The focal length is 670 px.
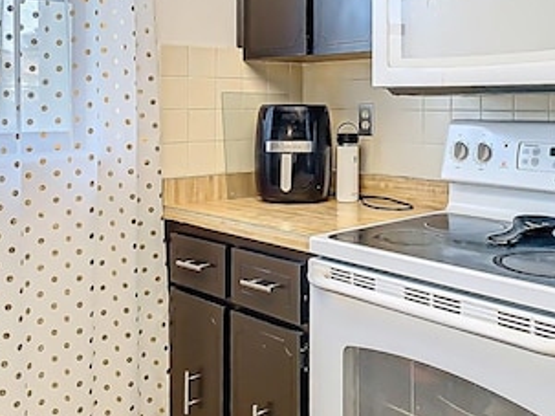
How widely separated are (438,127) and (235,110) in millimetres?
759

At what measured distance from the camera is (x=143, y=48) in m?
2.09

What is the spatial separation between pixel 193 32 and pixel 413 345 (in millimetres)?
1369

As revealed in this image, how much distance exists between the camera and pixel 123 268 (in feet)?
6.92

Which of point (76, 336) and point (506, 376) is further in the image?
point (76, 336)

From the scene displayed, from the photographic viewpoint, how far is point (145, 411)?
224cm

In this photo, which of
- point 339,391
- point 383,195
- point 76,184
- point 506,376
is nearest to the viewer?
point 506,376

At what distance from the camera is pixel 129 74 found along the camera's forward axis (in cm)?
203

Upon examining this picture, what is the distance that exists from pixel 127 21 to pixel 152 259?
0.75 m

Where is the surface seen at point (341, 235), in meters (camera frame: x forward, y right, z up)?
(1.71, 0.17, -0.07)

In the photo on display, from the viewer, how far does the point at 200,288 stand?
2.08 meters

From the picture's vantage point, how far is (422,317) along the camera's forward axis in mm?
1406

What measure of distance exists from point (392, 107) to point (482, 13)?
0.72 m

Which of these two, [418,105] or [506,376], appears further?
[418,105]

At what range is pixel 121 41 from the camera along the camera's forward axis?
202 centimetres

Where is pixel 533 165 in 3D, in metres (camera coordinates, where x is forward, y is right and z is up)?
(1.79, 0.71, 0.12)

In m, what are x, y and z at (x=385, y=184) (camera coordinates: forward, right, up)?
(2.32, 0.38, 0.09)

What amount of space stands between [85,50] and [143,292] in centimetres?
78

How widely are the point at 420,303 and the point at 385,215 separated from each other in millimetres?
630

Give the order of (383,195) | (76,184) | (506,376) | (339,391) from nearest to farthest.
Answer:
(506,376)
(339,391)
(76,184)
(383,195)

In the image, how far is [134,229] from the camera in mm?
2122

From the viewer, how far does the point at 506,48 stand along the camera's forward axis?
153 cm

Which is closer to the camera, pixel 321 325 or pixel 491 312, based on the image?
pixel 491 312
